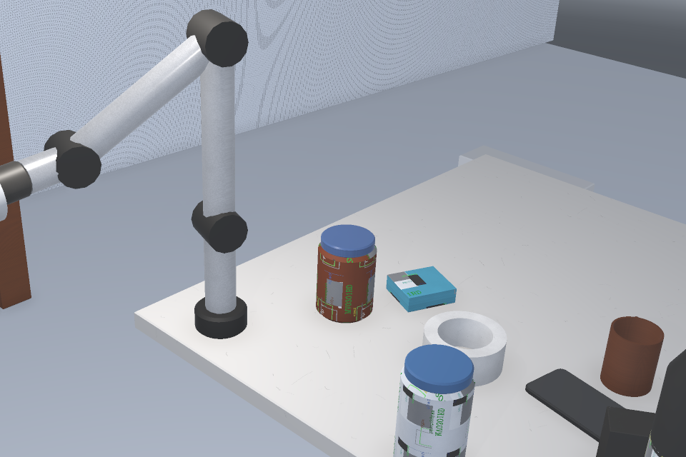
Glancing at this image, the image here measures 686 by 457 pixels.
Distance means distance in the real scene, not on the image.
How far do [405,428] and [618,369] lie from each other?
35.2 centimetres

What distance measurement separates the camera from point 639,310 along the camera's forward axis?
56.11 inches

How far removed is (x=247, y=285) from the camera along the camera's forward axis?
4.712 feet

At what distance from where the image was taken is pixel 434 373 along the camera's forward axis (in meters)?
1.00

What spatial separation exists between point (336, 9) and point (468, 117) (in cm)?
86.7

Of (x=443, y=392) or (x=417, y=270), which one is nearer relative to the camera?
(x=443, y=392)

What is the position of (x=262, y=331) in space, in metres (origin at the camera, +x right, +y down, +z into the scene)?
(-0.116, 0.149, 1.325)

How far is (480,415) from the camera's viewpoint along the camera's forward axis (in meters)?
1.18

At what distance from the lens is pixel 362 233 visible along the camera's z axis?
133.8cm

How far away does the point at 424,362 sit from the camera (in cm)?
101.9

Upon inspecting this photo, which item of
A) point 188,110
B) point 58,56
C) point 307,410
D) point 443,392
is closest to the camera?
point 443,392

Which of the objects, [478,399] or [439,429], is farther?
[478,399]

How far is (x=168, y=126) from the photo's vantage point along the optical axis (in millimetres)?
4060

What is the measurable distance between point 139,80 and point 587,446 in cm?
71.6

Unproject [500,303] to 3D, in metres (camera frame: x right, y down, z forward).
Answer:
(0.244, 0.116, 1.425)

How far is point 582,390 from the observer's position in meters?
1.22

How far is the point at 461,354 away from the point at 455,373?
0.127 feet
